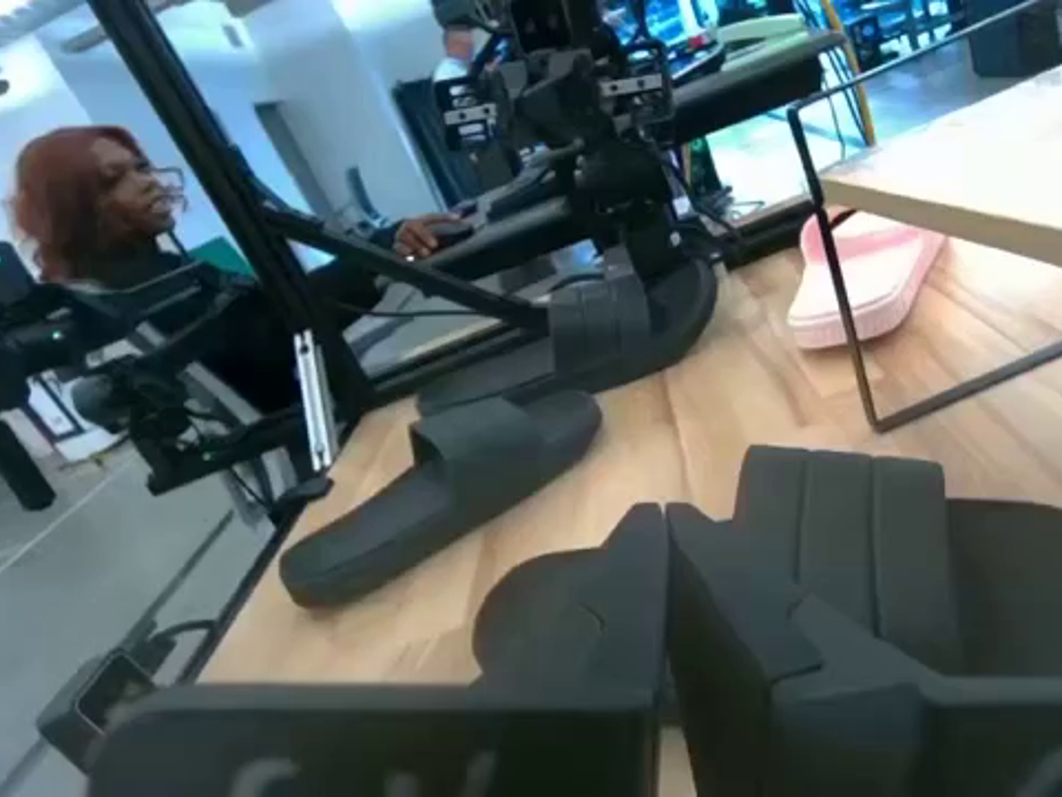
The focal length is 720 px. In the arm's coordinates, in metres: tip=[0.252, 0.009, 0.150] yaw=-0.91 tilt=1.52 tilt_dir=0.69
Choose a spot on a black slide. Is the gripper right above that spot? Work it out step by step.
Black slide: pixel (492, 450)
Going straight down, the gripper lands: below the image
Error right in the image ≈ -0.142 m
Error up in the image ≈ 0.327 m
Image right, in the arm's axes = (cos(yaw), sin(yaw)) = (cos(-0.91), sin(-0.91)) = (0.614, -0.790)
Image up, in the arm's axes = (-sin(yaw), cos(yaw)) = (0.790, 0.614)
Move = error right × image right + error up × image up = -0.142 × (0.614, -0.790) + 0.327 × (0.790, 0.614) = (0.171, 0.313) m
New position = tip + move = (0.252, 0.009) + (0.171, 0.313) = (0.423, 0.322) m
Distance to move = √(0.171² + 0.313²) = 0.357 m
Lined up (within 0.02 m)? 0.357 ≥ 0.02, so no
